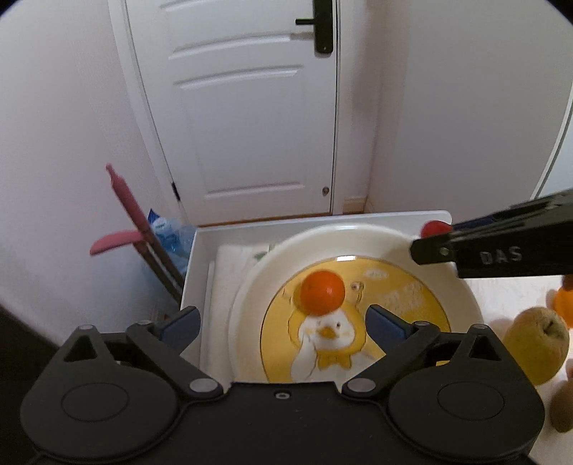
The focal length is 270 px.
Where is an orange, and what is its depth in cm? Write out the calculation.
Position in the image: (322, 293)
Edges: (299, 292), (345, 292)
Span in pixels = 345 - 299 = 46 px
Actual span: about 3.6 cm
Distance = focal length * actual span / span in pixels = 270 * 3.6 / 46 = 21.1 cm
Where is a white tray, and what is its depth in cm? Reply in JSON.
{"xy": [200, 258], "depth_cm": 23.3}
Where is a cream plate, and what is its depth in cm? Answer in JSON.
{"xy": [358, 235], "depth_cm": 24.1}
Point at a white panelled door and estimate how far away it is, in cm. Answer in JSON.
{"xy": [250, 107], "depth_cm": 95.0}
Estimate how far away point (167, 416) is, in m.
0.046
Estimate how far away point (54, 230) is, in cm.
47.4
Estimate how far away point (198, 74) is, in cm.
81.9
